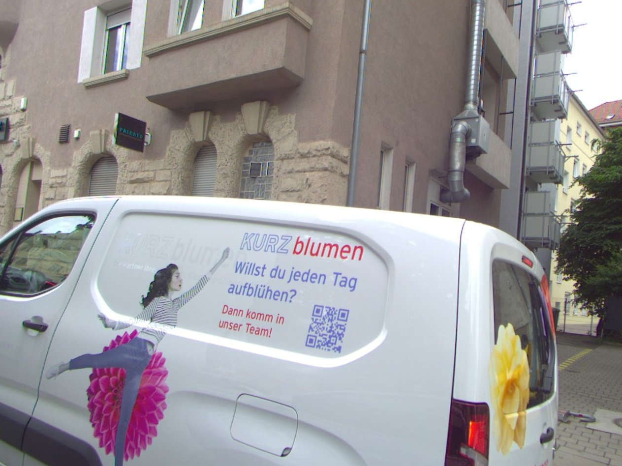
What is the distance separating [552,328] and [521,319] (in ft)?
0.96

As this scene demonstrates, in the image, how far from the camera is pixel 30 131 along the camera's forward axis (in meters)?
14.1

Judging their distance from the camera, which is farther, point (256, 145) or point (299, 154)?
point (256, 145)

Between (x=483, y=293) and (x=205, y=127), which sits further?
(x=205, y=127)

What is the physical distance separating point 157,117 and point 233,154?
2583 mm

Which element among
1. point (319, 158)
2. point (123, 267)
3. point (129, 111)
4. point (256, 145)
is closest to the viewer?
point (123, 267)

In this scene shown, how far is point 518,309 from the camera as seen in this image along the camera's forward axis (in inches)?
65.9

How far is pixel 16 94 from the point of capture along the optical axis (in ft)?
48.7

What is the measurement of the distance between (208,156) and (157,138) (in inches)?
54.3

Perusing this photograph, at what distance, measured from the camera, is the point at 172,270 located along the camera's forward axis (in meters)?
2.27

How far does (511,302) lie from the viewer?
1664mm

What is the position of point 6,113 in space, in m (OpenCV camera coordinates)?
(-8.58, -3.23, 15.01)

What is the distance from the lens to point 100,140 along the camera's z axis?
464 inches

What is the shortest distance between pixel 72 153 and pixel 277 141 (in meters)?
6.69

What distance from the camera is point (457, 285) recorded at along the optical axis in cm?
138

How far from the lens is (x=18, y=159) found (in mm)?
14376

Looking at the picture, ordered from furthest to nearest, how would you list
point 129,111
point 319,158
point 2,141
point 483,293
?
point 2,141 → point 129,111 → point 319,158 → point 483,293

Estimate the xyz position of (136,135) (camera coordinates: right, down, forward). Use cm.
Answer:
(-352, -188, 1048)

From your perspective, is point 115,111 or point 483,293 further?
point 115,111

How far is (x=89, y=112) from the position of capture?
12.4 meters

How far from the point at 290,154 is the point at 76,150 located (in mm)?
6921

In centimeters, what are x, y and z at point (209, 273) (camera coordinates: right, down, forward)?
(-44, 17, 217)

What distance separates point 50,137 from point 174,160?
520cm
